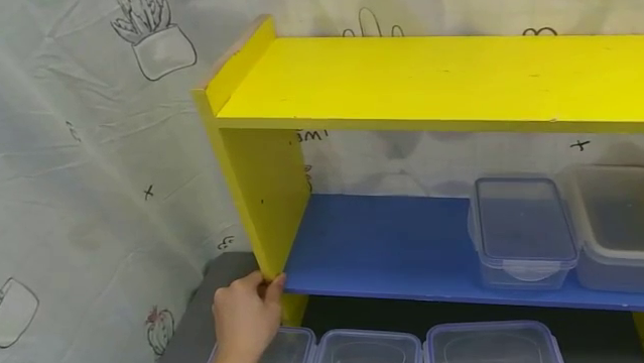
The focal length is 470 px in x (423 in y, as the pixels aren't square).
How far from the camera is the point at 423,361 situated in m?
0.54

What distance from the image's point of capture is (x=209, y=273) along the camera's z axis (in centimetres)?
83.3

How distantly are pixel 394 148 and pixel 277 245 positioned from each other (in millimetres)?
217

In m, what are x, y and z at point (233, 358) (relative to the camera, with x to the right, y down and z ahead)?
(-0.091, 0.203, 0.486)

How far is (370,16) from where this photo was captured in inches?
21.21

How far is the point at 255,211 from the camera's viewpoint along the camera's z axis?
0.53 m

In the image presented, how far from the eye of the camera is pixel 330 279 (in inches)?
22.96

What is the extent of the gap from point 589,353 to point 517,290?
18.8cm

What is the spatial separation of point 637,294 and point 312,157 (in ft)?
1.53

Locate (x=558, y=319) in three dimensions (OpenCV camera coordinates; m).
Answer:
(0.352, 0.228, 0.648)

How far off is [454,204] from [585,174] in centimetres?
18.9

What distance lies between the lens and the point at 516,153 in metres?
0.61

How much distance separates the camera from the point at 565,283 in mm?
528

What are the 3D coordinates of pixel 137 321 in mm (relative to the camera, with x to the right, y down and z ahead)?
(-239, 205, 638)

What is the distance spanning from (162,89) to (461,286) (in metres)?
0.46

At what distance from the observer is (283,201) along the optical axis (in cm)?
61.3

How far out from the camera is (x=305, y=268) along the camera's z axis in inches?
23.77
